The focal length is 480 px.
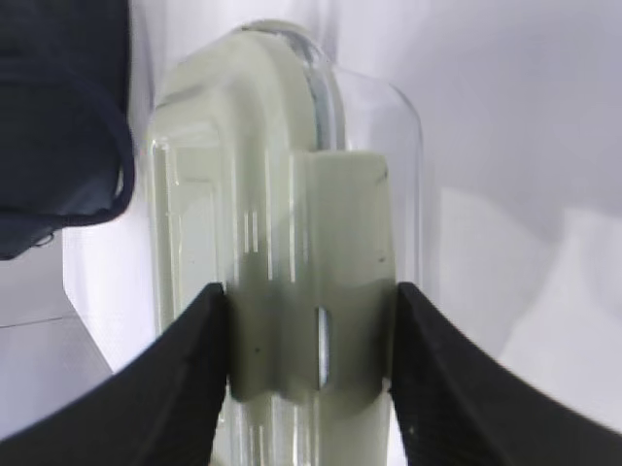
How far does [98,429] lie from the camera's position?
0.206 feet

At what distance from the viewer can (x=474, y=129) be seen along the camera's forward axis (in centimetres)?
16.8

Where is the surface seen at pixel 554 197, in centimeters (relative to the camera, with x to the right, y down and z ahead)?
(7.4, -0.5, 14.8)

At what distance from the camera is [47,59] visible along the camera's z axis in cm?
36.6

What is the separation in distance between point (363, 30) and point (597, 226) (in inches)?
4.93

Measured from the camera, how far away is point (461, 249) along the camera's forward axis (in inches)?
6.96

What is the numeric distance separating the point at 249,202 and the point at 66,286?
0.83 metres

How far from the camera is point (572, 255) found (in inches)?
5.68

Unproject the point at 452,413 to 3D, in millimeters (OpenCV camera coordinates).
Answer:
(21, 30, 72)

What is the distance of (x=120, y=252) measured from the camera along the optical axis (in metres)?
0.54

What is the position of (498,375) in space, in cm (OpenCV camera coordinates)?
(3.0, 2.6, 7.8)

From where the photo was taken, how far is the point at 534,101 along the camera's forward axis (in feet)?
0.49

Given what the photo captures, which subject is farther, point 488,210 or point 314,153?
point 488,210

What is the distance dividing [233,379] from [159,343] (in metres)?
0.03

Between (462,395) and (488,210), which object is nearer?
(462,395)

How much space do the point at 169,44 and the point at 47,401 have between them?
120.1 centimetres

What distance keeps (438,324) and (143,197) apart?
41.0cm

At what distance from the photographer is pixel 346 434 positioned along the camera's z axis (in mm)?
98

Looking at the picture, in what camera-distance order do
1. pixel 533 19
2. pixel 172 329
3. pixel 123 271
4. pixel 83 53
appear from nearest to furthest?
pixel 172 329
pixel 533 19
pixel 83 53
pixel 123 271

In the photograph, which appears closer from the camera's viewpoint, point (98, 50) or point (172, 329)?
point (172, 329)

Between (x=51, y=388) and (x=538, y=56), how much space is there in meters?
1.42

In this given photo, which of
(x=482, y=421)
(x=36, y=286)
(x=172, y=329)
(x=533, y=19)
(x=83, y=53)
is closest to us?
(x=482, y=421)

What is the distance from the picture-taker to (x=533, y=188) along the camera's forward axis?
153 millimetres
